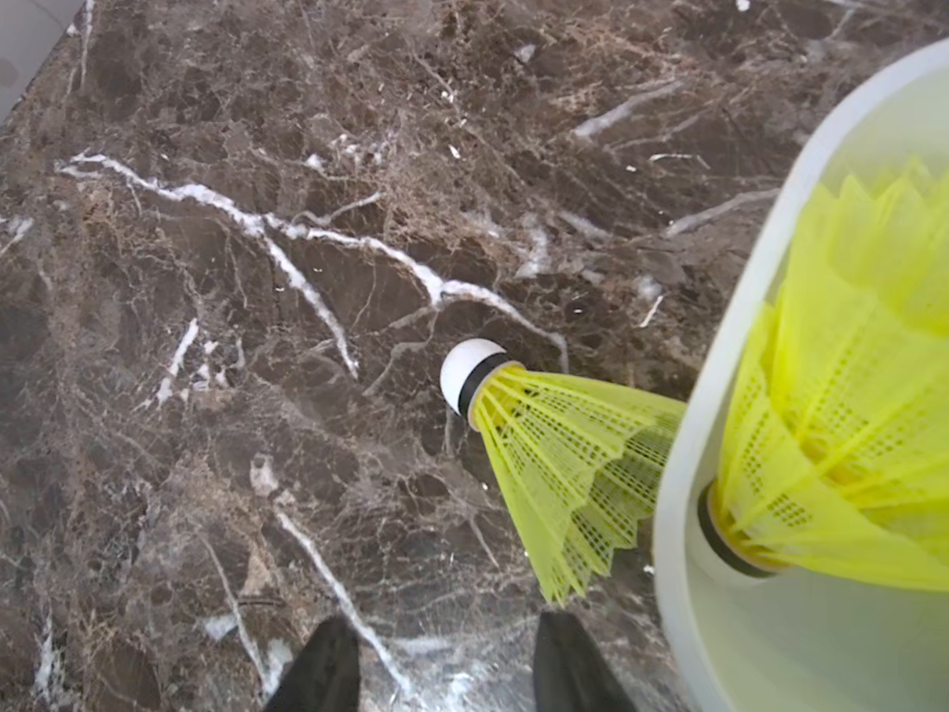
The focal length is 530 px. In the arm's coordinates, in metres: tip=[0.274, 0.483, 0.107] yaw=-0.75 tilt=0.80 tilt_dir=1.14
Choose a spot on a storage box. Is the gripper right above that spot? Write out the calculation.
Storage box: at (683, 527)
Going straight down, the gripper lands at: (534, 580)
Offset right in the image ≈ 0.043 m
Offset up in the image ≈ 0.018 m
Image right, in the arm's axes = (cos(yaw), sin(yaw)) = (cos(-0.75), sin(-0.75)) = (0.732, -0.682)
Image up, in the arm's axes = (-sin(yaw), cos(yaw)) = (0.682, 0.732)
Move = offset right × image right + offset up × image up = 0.043 × (0.732, -0.682) + 0.018 × (0.682, 0.732) = (0.044, -0.016) m
Target = tip + move = (0.274, 0.483) + (0.044, -0.016) = (0.318, 0.467) m
Distance to move = √(0.044² + (-0.016)²) = 0.047 m
Lined up (within 0.02 m)? 0.047 ≥ 0.02, so no
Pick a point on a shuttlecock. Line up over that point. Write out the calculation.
Shuttlecock: at (570, 470)
Going straight down, the gripper lands at: (534, 580)
Offset right in the image ≈ 0.019 m
Offset up in the image ≈ 0.030 m
Image right, in the arm's axes = (cos(yaw), sin(yaw)) = (cos(-0.75), sin(-0.75)) = (0.732, -0.682)
Image up, in the arm's axes = (-sin(yaw), cos(yaw)) = (0.682, 0.732)
Move = offset right × image right + offset up × image up = 0.019 × (0.732, -0.682) + 0.030 × (0.682, 0.732) = (0.034, 0.009) m
Target = tip + move = (0.274, 0.483) + (0.034, 0.009) = (0.308, 0.492) m
Distance to move = √(0.034² + 0.009²) = 0.035 m
Lined up before the move (within 0.02 m)? 0.035 ≥ 0.02, so no
